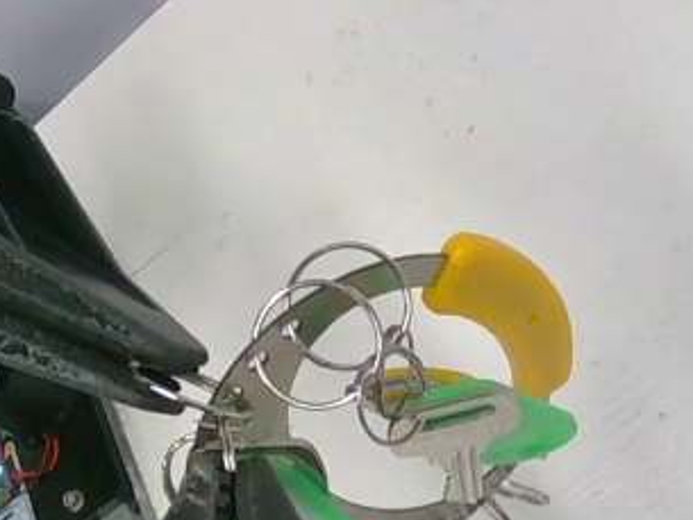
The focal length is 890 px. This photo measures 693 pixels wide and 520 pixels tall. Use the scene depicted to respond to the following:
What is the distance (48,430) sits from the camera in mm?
546

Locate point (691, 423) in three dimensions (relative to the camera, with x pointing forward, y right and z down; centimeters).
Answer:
(39.1, 14.7, 7.1)

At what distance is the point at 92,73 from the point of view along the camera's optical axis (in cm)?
70.9

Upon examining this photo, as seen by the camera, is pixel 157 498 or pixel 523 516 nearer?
pixel 523 516

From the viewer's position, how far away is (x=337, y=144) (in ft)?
1.819

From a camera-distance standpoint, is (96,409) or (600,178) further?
(96,409)

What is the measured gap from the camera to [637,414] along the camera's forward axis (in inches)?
15.86

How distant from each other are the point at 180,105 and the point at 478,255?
492mm

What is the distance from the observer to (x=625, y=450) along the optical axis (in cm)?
39.7

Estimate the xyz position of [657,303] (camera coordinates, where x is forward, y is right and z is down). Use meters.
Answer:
(0.422, 0.141, 0.021)

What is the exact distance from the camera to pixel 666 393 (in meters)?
0.401

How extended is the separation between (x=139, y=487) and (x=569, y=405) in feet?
0.830

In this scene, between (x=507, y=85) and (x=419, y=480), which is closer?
(x=419, y=480)

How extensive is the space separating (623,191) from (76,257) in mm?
345

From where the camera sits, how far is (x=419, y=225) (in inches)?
19.70

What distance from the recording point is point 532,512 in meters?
0.403

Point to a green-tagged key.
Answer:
(330, 512)

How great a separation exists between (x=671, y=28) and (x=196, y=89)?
312 mm

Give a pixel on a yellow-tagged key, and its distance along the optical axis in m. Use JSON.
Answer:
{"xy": [510, 303], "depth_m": 0.191}
